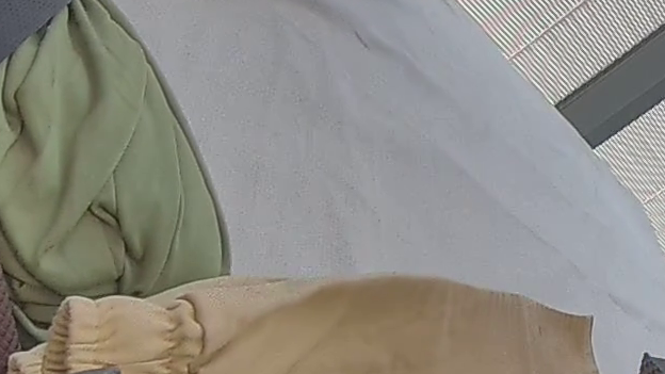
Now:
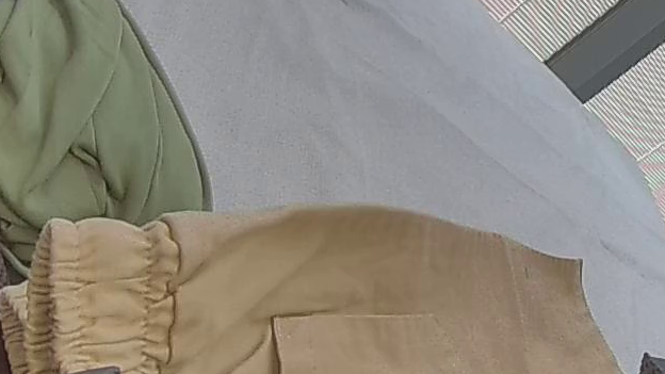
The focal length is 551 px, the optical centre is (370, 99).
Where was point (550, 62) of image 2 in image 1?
[561, 105]
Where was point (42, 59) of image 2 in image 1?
[63, 109]
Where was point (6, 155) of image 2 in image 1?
[23, 211]
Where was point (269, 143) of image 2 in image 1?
[286, 194]
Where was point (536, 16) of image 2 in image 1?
[546, 56]
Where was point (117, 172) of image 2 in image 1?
[137, 231]
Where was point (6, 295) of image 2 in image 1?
[18, 362]
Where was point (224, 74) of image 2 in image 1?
[244, 120]
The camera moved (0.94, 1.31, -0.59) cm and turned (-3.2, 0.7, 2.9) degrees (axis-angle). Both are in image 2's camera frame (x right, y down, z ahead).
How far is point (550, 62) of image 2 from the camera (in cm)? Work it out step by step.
Same point in image 1: (561, 105)
Lens distortion: small
Without the rotation = (561, 105) rotated by (3.2, -0.7, -2.9) degrees = (553, 65)
Parallax in x = 553 - 550 = 3 px, too small to triangulate
Depth by eye: about 153.9 cm
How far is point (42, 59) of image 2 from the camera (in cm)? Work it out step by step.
Same point in image 1: (63, 109)
Lens distortion: too large to triangulate
Depth by eye: about 17.2 cm
